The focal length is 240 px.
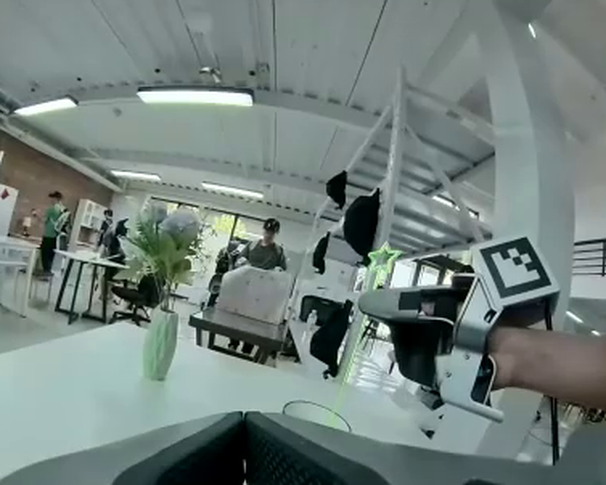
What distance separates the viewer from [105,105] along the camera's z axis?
9.672 feet

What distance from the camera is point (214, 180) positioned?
4.87m

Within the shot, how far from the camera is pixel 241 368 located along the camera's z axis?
21.81 inches

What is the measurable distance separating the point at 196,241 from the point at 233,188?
476.8 cm

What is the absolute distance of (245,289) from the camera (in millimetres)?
2316

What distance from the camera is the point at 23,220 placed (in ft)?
9.21

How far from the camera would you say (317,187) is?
4.97 metres

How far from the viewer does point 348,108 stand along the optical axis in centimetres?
283.4

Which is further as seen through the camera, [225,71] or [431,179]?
[225,71]

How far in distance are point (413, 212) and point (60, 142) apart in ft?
20.91

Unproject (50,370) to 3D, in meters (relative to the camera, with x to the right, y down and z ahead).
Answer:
(-0.400, 0.189, 0.220)

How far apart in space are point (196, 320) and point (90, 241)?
15.337 ft

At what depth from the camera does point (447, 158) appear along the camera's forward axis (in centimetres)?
147.8

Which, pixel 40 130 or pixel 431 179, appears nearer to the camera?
pixel 431 179

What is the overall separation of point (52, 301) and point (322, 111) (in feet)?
14.57

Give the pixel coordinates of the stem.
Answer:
(346, 379)

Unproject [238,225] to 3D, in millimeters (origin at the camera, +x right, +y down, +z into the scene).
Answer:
(-1288, -370, 4891)

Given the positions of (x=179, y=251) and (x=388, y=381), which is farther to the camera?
(x=388, y=381)
